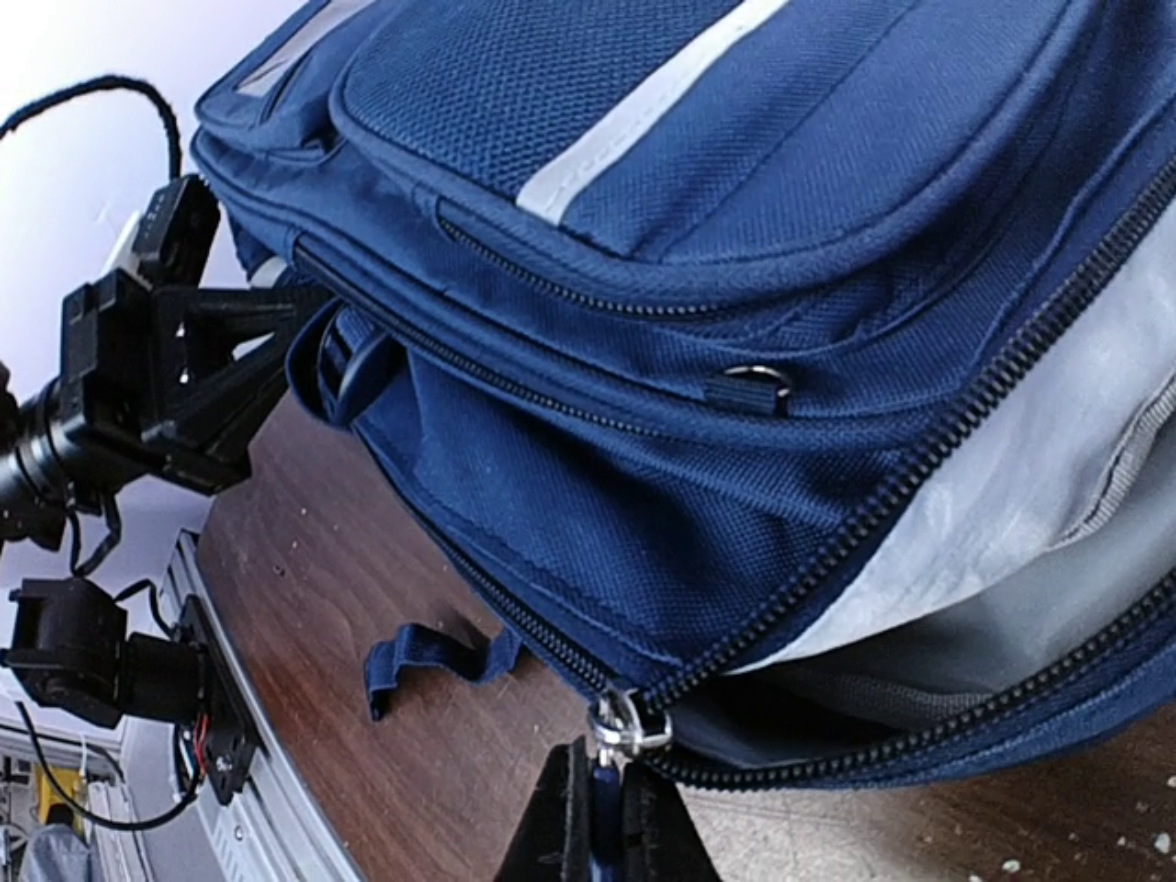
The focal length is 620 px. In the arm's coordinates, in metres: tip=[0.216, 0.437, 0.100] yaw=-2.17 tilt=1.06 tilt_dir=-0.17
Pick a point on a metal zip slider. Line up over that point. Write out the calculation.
Metal zip slider: at (629, 723)
Where the gripper would land: (793, 751)
Offset right in the image ~ 0.014 m, after correcting for the viewing angle (in raw pixels, the point is left of the landing spot)
Offset up in the image ~ 0.007 m
Image right, in the arm's axes = (cos(yaw), sin(yaw)) = (cos(-2.17), sin(-2.17)) = (-0.564, -0.826)
Image up, in the arm's axes = (-sin(yaw), cos(yaw)) = (0.826, -0.564)
Move = offset right * image right + offset up * image up = 0.014 * (-0.564, -0.826) + 0.007 * (0.826, -0.564) = (-0.002, -0.016) m
New position = tip + move = (0.216, 0.437) + (-0.002, -0.016) = (0.214, 0.421) m
Length of the move = sqrt((-0.002)**2 + (-0.016)**2) = 0.016 m
Lined up already (within 0.02 m)? 0.016 < 0.02, so yes
